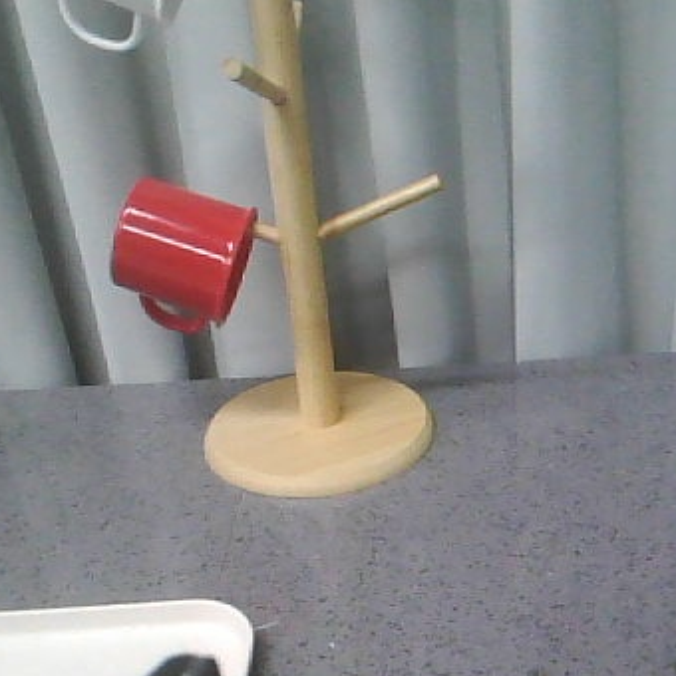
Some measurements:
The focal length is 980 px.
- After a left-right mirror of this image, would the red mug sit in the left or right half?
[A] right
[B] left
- [A] right
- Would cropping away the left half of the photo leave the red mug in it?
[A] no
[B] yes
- [A] no
